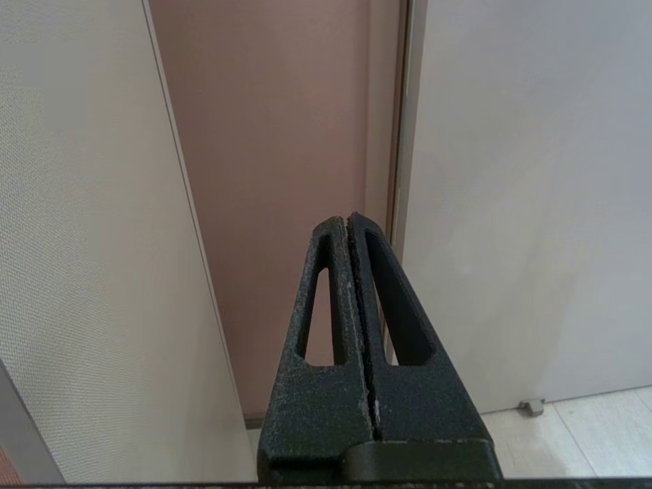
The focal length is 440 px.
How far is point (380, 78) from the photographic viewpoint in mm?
568

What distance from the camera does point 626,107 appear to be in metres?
0.591

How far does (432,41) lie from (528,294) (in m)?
0.470

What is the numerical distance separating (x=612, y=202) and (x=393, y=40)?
0.418m

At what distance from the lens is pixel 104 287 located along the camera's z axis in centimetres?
26.6

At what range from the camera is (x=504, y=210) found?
0.663 meters

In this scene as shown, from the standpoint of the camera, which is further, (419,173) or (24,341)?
(419,173)

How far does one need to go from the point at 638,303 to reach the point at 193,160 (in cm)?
82.5

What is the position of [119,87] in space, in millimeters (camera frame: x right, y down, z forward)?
(-155, -118, 324)

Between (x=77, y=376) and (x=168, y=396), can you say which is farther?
(x=168, y=396)

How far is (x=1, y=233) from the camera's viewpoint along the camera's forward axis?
172mm

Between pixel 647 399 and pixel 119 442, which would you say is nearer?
pixel 119 442

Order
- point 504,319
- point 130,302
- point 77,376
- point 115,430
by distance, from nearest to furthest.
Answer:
point 77,376 < point 115,430 < point 130,302 < point 504,319

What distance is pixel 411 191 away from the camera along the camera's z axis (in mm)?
624

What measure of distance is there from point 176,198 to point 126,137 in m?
0.144

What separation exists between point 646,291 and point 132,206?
87.6 cm

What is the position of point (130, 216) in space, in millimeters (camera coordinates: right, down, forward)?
(-147, -21, 325)

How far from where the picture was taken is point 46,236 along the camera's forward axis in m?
0.205

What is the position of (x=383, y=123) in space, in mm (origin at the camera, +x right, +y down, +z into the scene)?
(75, -160, 594)

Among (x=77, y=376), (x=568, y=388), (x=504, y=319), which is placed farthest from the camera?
(x=568, y=388)

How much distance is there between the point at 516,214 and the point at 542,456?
55.1 cm

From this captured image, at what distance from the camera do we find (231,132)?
606 millimetres

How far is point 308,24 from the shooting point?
0.542 meters
